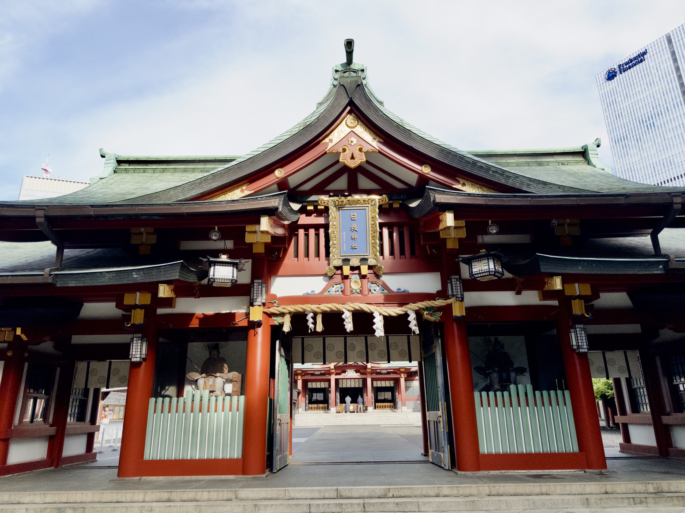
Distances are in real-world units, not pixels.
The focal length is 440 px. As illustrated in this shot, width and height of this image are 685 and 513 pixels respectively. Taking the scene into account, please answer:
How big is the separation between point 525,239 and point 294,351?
796 centimetres

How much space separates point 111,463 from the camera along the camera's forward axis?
13.1 m

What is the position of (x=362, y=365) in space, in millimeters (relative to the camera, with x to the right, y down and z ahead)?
(1790, 9818, 39250)

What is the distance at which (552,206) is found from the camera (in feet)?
29.6

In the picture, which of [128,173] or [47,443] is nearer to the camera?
[47,443]

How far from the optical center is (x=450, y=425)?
9539 mm

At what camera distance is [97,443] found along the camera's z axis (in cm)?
2198

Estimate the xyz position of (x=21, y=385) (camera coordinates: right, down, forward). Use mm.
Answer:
(-8113, 3280, 11055)

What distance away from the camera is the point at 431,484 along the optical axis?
26.2 ft

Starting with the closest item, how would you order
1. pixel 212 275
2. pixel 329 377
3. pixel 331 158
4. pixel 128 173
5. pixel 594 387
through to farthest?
pixel 212 275 < pixel 331 158 < pixel 128 173 < pixel 594 387 < pixel 329 377

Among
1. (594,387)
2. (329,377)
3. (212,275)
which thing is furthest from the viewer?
(329,377)

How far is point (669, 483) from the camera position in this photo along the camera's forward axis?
772 centimetres

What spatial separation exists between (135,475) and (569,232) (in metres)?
10.8

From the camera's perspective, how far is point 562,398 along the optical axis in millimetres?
9477

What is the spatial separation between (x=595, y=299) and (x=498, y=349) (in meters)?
2.60

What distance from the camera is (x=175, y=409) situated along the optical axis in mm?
9492

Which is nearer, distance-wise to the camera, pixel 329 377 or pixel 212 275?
pixel 212 275

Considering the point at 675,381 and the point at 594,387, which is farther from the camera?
the point at 594,387

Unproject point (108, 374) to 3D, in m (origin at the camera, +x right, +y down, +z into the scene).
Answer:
(-7.10, 3.59, 13.27)

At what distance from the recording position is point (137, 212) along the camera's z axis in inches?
350

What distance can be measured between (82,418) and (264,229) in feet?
32.0

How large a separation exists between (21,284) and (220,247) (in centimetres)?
409

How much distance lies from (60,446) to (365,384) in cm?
3109
